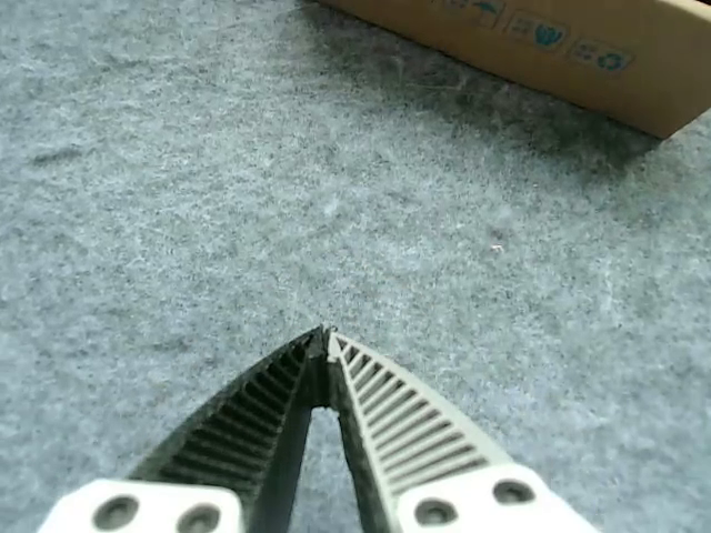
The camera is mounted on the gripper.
Is the spot at x=446, y=245 located more distant from the camera compared to the spot at x=351, y=383? Write 1 for yes and 0 for no.
1
Under 10 cm from the camera, the spot at x=10, y=289? Write 1 for yes and 0 for no.
0
depth of the spot at x=530, y=295
16.4 cm
What's the range from the camera to the spot at x=139, y=122?
16.9 cm
The spot at x=336, y=124 is how far from the camera?
17.5 cm
Depth of the spot at x=588, y=40 from the viewer?
16.1 cm
